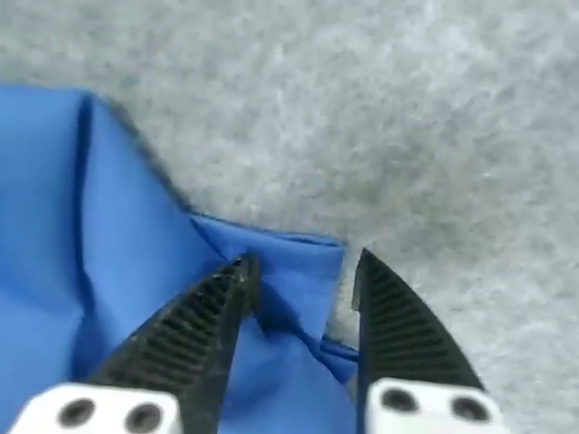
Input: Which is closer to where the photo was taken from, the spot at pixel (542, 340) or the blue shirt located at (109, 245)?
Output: The blue shirt located at (109, 245)
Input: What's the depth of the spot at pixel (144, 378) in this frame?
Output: Approximately 8.4 cm
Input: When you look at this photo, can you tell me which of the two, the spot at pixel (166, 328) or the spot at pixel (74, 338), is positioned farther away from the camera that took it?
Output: The spot at pixel (74, 338)
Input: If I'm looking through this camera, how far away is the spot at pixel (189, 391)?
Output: Approximately 8.2 cm
